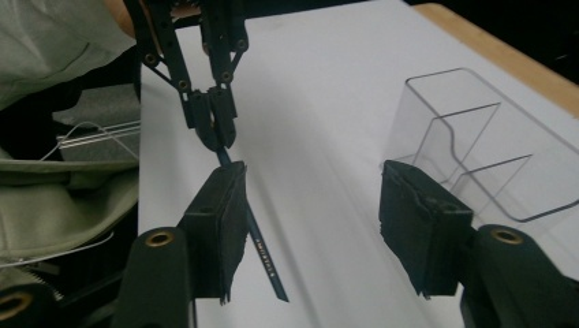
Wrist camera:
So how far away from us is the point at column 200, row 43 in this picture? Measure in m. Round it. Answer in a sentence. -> The depth of the point at column 200, row 43 is 0.48 m.
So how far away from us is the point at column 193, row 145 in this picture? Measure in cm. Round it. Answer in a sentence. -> Along the camera's viewing axis, the point at column 193, row 145 is 33 cm out.
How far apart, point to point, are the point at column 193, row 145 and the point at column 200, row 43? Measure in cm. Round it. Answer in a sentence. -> The point at column 193, row 145 and the point at column 200, row 43 sit about 24 cm from each other.
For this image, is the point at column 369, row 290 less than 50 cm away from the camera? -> Yes.
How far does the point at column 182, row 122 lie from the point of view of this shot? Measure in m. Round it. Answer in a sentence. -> The distance from the camera to the point at column 182, row 122 is 0.36 m.
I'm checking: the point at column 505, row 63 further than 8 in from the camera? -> Yes.
